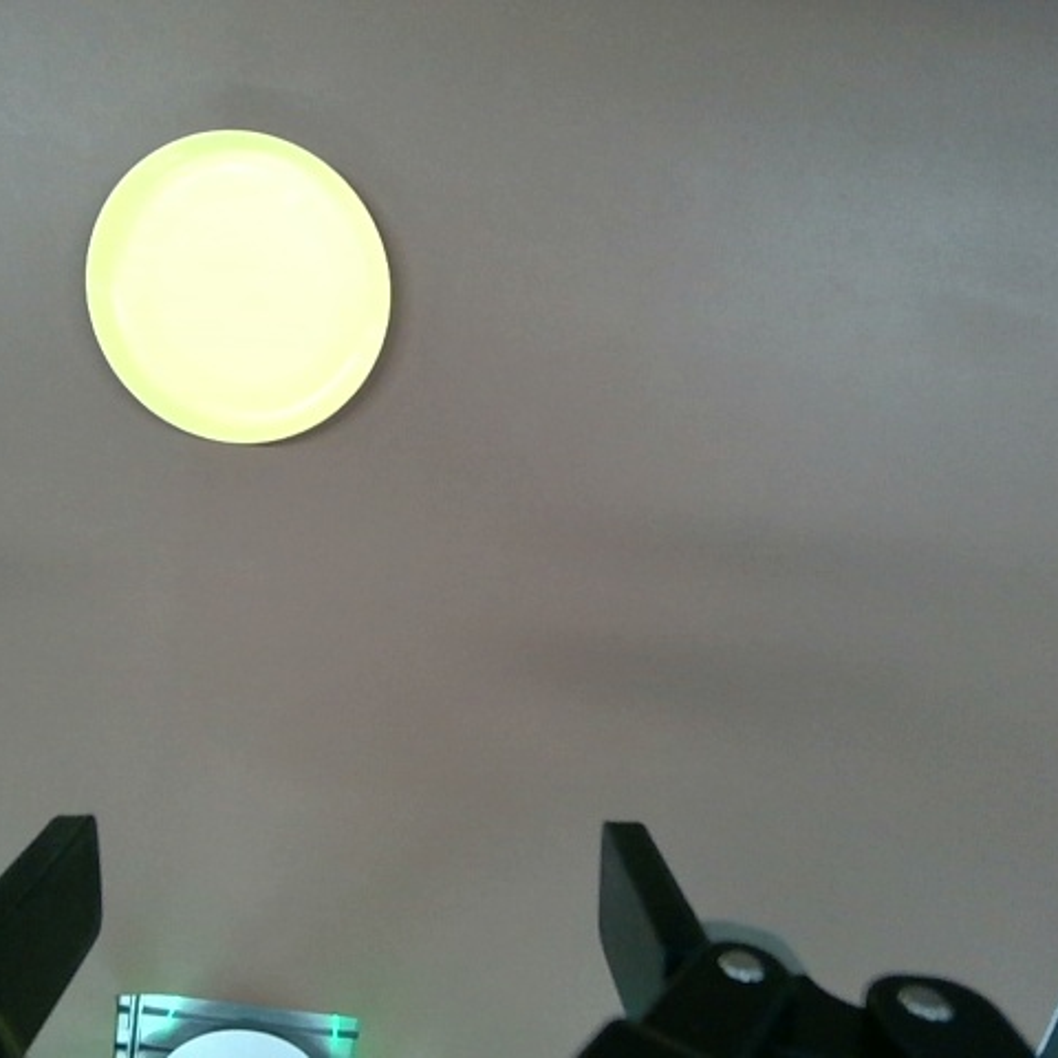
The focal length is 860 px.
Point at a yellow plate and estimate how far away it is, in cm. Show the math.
Position in the image: (236, 254)
Edge pixels: (238, 131), (238, 441)
Apparent span = 441 - 131 = 310 px
Physical span: about 18.6 cm
Distance = focal length * physical span / apparent span = 860 * 18.6 / 310 = 51.6 cm
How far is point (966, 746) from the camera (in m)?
0.633
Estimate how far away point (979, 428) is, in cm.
57.0
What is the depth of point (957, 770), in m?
0.638
